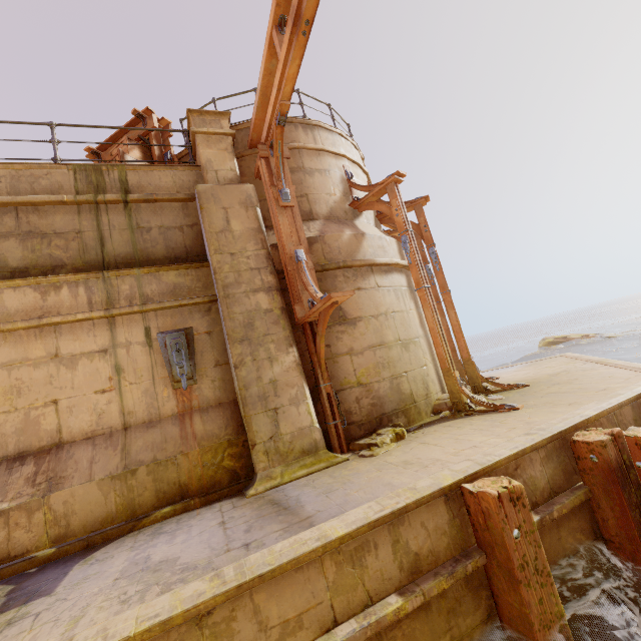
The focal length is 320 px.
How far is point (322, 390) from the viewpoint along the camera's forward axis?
5.48 metres

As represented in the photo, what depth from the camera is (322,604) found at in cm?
263

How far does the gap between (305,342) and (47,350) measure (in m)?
3.91

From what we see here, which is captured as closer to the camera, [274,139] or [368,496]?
[368,496]

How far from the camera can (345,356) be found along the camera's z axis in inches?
234

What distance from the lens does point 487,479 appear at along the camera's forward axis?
3.30 meters

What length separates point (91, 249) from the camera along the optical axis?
5.40 metres

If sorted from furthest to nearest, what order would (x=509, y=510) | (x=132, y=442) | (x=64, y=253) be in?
(x=64, y=253) → (x=132, y=442) → (x=509, y=510)

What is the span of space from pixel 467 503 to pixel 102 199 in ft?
22.7

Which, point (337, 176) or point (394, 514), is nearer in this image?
point (394, 514)

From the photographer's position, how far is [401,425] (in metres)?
5.89

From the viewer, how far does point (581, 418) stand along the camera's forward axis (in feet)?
13.5

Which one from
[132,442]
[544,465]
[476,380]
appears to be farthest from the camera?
[476,380]

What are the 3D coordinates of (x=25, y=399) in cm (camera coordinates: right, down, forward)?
(-414, 110, 450)

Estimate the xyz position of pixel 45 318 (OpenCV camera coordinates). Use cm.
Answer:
(-401, -2, 468)

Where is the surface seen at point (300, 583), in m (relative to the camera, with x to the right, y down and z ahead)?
(-0.16, 2.14, 2.61)

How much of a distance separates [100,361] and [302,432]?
130 inches

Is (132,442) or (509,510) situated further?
(132,442)

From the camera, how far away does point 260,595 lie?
8.20 ft

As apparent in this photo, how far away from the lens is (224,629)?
2.37 meters

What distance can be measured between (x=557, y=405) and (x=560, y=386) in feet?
5.17

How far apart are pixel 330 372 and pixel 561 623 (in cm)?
399

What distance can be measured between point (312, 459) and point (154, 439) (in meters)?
2.37
